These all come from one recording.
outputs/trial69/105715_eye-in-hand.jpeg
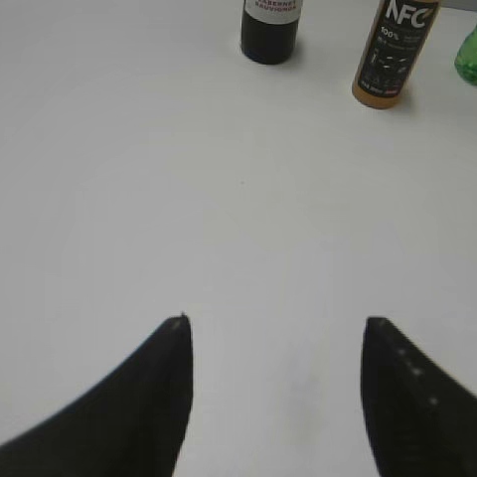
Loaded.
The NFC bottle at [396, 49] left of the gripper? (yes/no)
No
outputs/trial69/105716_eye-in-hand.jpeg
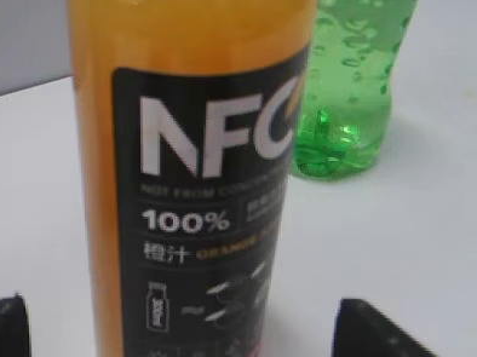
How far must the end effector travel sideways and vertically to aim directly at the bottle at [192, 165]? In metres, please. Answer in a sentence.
Shift it 0.002 m to the right and 0.033 m up.
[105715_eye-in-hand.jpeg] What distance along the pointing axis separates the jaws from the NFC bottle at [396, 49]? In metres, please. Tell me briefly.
0.387 m along the approach axis.
